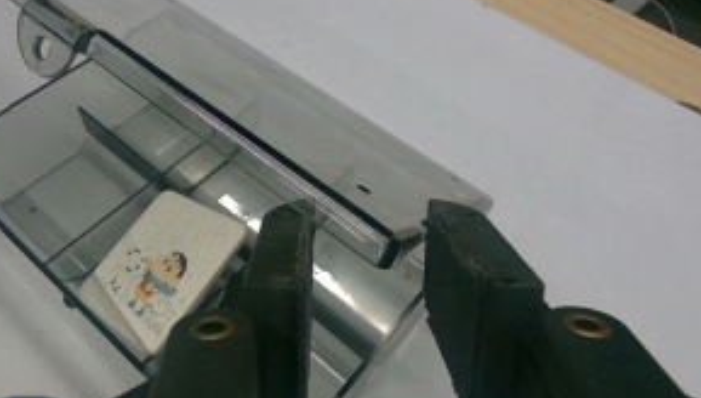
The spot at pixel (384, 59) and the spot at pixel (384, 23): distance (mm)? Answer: Estimated: 34 mm.
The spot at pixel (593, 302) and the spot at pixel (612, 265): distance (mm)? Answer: Estimated: 23 mm.
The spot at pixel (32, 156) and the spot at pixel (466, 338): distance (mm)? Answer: Estimated: 233 mm.
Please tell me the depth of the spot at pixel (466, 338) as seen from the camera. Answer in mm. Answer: It's about 79 mm away.
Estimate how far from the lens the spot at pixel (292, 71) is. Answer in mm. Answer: It's about 304 mm away.
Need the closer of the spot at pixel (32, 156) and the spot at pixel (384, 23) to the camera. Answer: Closer: the spot at pixel (32, 156)
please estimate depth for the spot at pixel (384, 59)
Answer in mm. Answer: Estimated at 316 mm.
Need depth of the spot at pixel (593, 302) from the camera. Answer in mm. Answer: Estimated at 239 mm.
